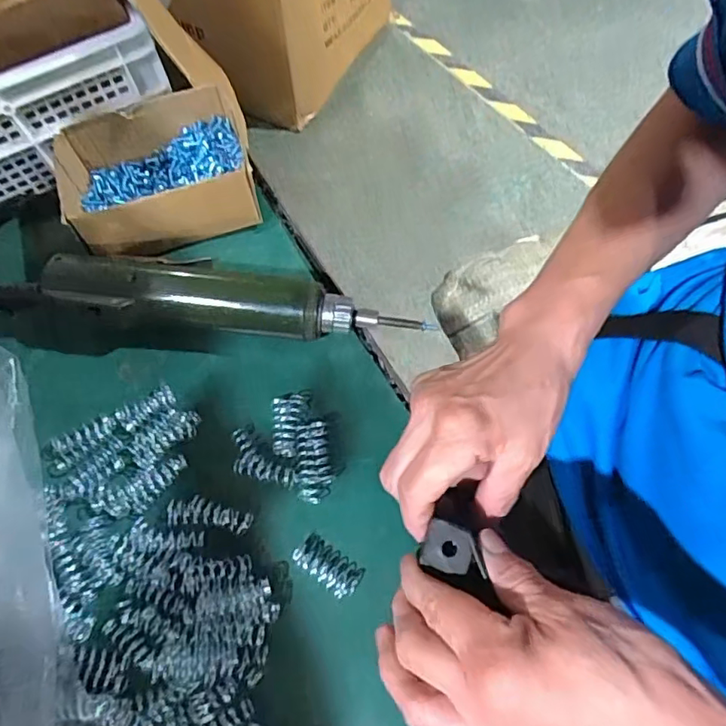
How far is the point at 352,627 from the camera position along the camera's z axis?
1.014 ft

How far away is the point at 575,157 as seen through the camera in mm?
1275

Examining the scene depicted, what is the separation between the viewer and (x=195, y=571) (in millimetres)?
311

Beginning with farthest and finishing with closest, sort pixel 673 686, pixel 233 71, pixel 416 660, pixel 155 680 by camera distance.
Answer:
pixel 233 71 → pixel 155 680 → pixel 416 660 → pixel 673 686

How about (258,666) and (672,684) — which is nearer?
(672,684)

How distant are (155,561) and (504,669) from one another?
201 millimetres

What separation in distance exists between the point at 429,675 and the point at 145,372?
24.9 cm

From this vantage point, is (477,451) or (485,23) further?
(485,23)

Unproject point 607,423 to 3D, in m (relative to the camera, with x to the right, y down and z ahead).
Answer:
(0.162, 0.040, 0.370)

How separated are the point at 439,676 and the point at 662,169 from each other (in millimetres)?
290

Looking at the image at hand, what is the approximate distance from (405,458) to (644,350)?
17.5 cm

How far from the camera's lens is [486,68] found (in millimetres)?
1394

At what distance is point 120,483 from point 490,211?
109.0 cm

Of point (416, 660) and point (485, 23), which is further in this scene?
point (485, 23)

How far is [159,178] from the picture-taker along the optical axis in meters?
0.421

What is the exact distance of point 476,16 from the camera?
1433 millimetres

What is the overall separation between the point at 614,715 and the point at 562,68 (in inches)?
58.25

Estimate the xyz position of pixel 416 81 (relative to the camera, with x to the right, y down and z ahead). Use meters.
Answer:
(0.132, -0.687, 1.368)

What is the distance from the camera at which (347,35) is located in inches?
48.41

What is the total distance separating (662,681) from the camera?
0.688ft

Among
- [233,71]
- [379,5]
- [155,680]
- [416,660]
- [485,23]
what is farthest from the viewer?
[485,23]

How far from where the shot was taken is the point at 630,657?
215 mm

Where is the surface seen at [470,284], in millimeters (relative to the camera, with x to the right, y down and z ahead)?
(110, -81, 575)
